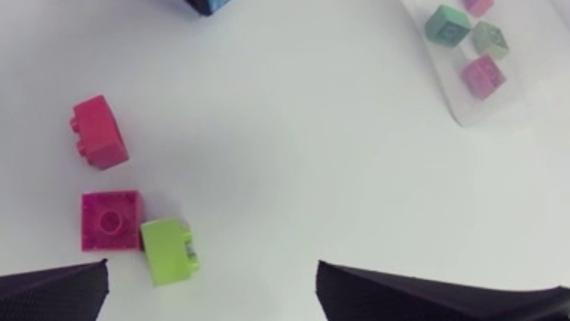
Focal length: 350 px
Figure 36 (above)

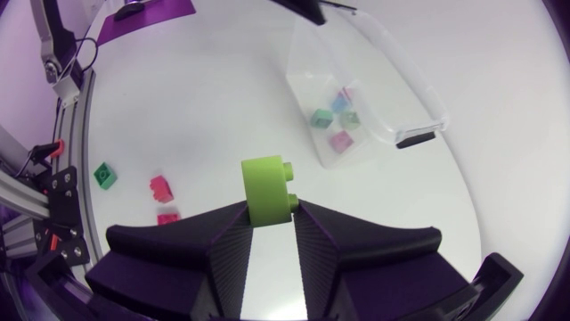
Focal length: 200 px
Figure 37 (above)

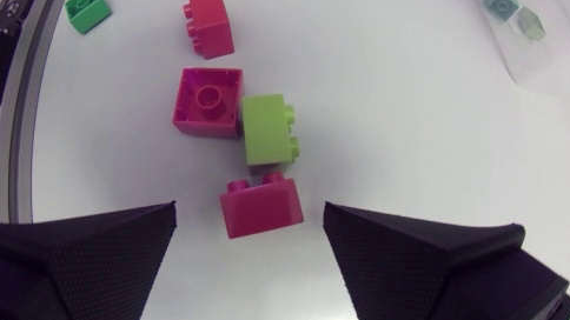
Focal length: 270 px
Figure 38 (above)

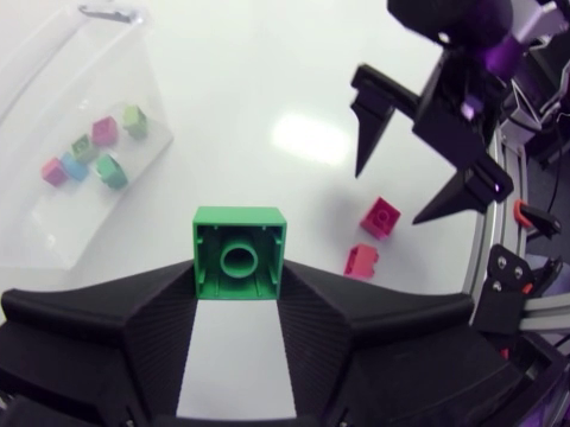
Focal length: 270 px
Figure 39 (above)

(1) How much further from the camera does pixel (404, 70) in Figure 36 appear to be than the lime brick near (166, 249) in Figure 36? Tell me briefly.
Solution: Around 0.114 metres deeper.
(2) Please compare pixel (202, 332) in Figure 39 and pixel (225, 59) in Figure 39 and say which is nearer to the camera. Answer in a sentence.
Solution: It looks like pixel (202, 332) in Figure 39 is nearer.
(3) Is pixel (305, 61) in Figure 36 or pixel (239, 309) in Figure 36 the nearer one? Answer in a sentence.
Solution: Pixel (239, 309) in Figure 36 is closer.
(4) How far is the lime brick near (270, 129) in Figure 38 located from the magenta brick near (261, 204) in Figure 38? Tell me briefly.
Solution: Around 0.033 metres, point to point.
